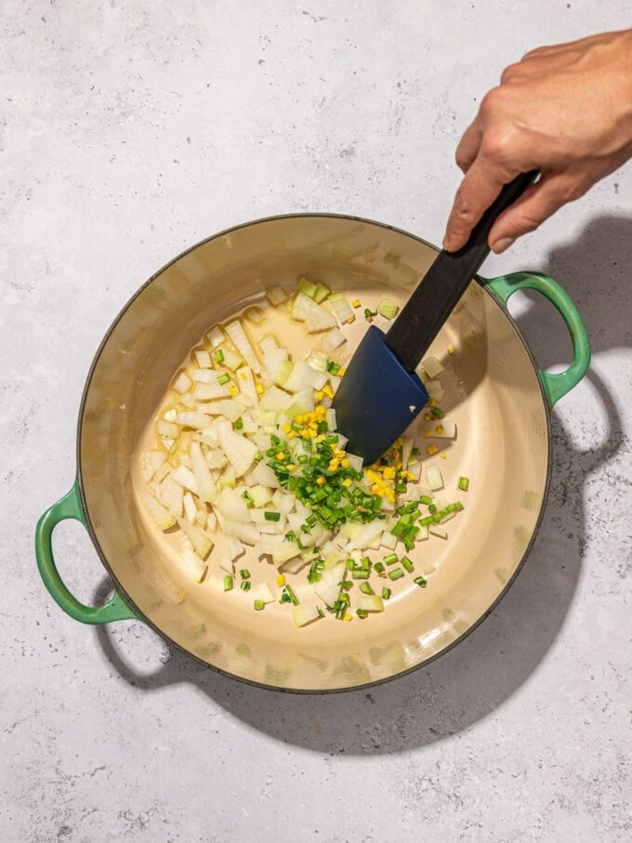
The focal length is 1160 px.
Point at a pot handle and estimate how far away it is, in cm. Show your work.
Position in the image: (54, 577)
Endpoints: (46, 510), (97, 622)
Span in pixels = √((97 − 46)² + (622 − 510)²) = 123 px
Physical span ≈ 7.0 cm
Distance from the camera = focal length × physical span ÷ span in pixels = 1160 × 7.0 ÷ 123 = 66.0 cm
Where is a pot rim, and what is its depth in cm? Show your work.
Position in the image: (146, 616)
Endpoints: (176, 259), (432, 661)
Span in pixels = √((432 − 176)² + (661 − 259)²) = 477 px
Physical span ≈ 27.1 cm
Distance from the camera = focal length × physical span ÷ span in pixels = 1160 × 27.1 ÷ 477 = 65.9 cm
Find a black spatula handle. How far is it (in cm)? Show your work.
Position in the image: (447, 283)
Endpoints: (397, 354), (533, 170)
Span in pixels = √((533 − 397)² + (354 − 170)²) = 229 px
Physical span ≈ 12.5 cm
Distance from the camera = focal length × physical span ÷ span in pixels = 1160 × 12.5 ÷ 229 = 63.3 cm
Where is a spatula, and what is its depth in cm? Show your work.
Position in the image: (405, 344)
Endpoints: (347, 447), (533, 171)
Span in pixels = √((533 − 347)² + (447 − 171)²) = 333 px
Physical span ≈ 19.4 cm
Distance from the camera = focal length × physical span ÷ span in pixels = 1160 × 19.4 ÷ 333 = 67.6 cm
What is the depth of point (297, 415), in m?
0.728
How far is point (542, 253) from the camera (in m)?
0.738
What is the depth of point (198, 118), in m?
0.740
